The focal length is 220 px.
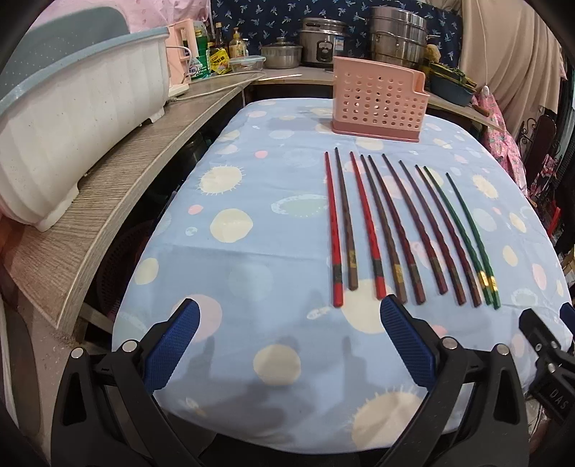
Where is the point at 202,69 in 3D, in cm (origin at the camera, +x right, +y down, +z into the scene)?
(-33.5, -63.5, 63.9)

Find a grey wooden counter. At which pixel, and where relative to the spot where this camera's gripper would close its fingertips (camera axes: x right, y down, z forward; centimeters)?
[119, 187], offset (-19.1, -8.6, 6.2)

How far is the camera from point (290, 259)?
0.207m

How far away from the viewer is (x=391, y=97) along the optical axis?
30.6 cm

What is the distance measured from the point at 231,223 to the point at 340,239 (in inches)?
4.62

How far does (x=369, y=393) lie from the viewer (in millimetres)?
125

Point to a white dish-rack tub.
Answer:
(72, 122)

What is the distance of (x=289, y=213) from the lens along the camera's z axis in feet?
0.806

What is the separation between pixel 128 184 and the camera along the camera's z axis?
0.636 feet

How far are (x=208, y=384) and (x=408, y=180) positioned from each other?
34.1 centimetres

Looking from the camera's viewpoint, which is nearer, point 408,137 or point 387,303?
point 387,303

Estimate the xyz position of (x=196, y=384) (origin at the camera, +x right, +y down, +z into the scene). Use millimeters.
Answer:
(-71, 119, 131)

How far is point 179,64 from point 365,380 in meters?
0.841

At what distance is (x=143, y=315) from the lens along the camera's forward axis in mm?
167

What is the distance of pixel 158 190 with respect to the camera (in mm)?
546

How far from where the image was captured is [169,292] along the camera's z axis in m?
0.184

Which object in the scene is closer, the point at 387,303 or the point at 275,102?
the point at 387,303

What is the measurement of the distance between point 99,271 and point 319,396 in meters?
0.564

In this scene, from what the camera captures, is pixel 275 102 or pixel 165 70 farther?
pixel 275 102
